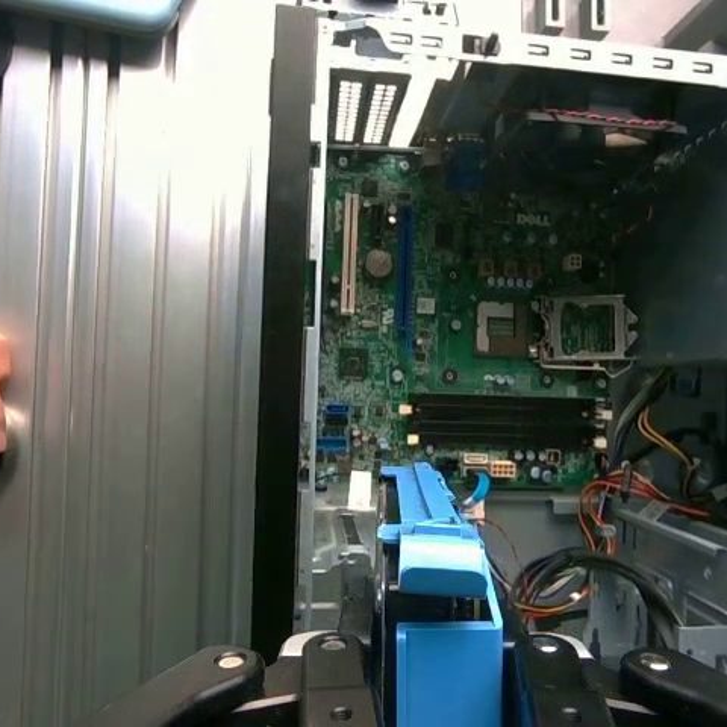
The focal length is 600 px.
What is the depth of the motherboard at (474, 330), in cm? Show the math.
Real span ≈ 21.3 cm
Edges: (467, 477), (481, 190)
Span in pixels = sqrt((481 - 467)^2 + (477 - 190)^2) = 287 px
Depth = focal length * real span / span in pixels = 600 * 21.3 / 287 = 44.5 cm
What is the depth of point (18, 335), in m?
0.423
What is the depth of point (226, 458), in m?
0.439
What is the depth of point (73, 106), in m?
0.431
